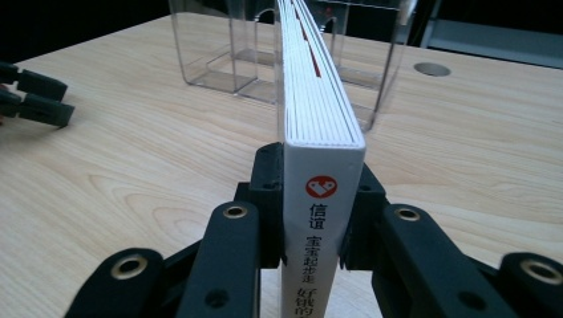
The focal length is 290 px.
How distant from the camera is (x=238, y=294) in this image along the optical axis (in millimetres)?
49

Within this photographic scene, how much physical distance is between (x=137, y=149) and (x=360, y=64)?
32.2 centimetres

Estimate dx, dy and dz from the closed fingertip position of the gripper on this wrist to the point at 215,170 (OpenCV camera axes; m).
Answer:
(-0.064, 0.003, 0.133)

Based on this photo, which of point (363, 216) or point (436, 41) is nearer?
point (363, 216)

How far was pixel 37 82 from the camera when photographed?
0.308 m

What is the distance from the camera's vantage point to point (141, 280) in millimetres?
53

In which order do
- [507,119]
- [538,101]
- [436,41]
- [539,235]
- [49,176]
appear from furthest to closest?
[436,41], [538,101], [507,119], [49,176], [539,235]

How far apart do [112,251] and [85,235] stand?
0.026m

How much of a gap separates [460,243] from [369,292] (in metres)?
0.075

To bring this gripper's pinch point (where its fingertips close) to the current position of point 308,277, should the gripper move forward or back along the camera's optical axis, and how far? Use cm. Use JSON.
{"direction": "back", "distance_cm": 2.6}

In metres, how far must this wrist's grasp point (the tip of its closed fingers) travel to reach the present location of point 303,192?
0.045

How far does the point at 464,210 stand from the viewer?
0.693 ft

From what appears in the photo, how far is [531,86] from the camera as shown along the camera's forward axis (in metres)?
0.367

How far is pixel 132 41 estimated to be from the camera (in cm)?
49.9

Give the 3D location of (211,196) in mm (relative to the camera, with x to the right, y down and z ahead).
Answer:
(-53, 29, 222)

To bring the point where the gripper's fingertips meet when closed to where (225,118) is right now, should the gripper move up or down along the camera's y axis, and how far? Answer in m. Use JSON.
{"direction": "up", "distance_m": 0.049}

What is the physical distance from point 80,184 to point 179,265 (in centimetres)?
21.7

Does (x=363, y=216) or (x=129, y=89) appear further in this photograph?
(x=129, y=89)

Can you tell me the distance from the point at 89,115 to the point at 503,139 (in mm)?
427

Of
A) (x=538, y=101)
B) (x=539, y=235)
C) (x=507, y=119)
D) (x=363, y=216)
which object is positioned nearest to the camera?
(x=363, y=216)

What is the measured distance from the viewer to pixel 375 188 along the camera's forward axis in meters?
0.076

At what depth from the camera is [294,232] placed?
7.5 centimetres

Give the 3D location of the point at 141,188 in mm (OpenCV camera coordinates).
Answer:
(-111, 24, 229)

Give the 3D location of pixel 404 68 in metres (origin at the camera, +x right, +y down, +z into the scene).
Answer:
(0.177, -0.130, 0.413)

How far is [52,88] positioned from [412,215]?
1.272 feet

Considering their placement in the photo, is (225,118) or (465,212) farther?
(225,118)

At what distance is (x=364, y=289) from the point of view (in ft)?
0.545
